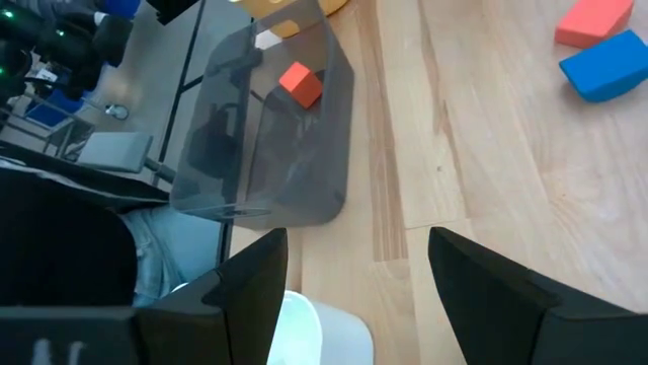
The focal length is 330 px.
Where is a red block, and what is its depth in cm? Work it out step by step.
Position in the image: (300, 81)
Edges: (291, 95), (313, 73)
Size in the image = sqrt((313 - 291)^2 + (95 - 73)^2) = 31 px
Physical size: about 3.0 cm
Depth = focal length * physical size / size in the image = 330 * 3.0 / 31 = 31.9 cm
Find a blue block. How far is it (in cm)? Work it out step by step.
Position in the image: (605, 70)
Edges: (598, 44), (620, 94)
Size in the image = sqrt((620 - 598)^2 + (94 - 44)^2) = 55 px
Physical size: about 3.4 cm
Depth = focal length * physical size / size in the image = 330 * 3.4 / 55 = 20.4 cm
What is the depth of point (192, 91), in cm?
222.0
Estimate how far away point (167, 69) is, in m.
2.59
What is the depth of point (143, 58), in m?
2.97
